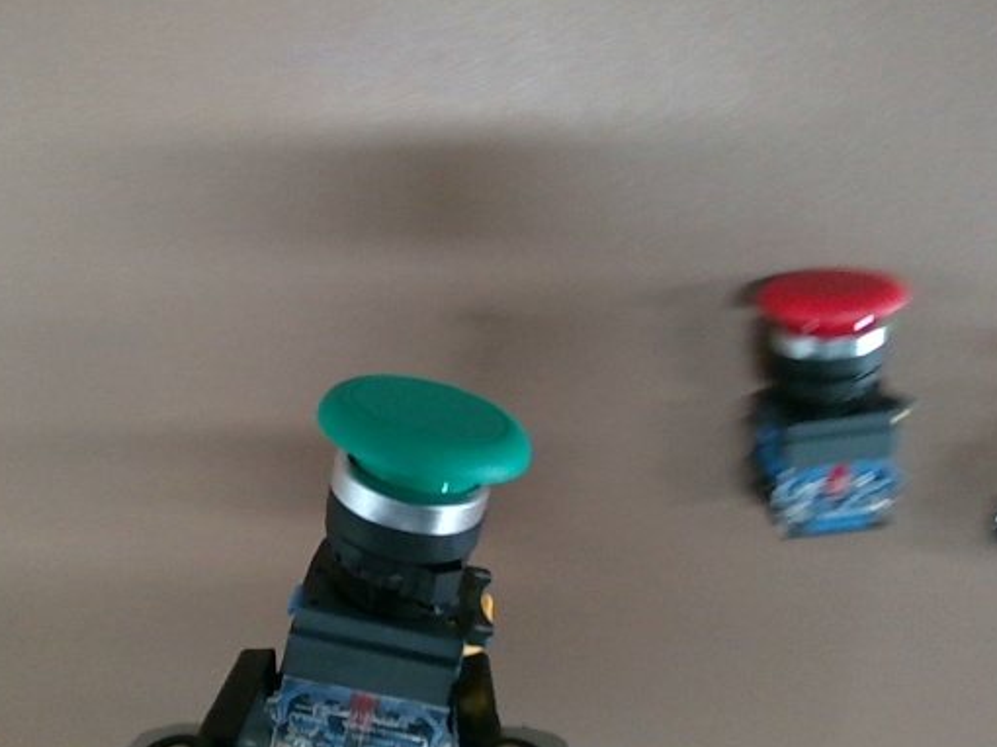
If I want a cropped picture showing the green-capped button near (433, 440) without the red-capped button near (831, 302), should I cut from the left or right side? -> right
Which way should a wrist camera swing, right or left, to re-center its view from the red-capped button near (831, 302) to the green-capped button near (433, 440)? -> left
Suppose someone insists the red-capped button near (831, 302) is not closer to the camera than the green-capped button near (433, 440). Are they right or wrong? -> right
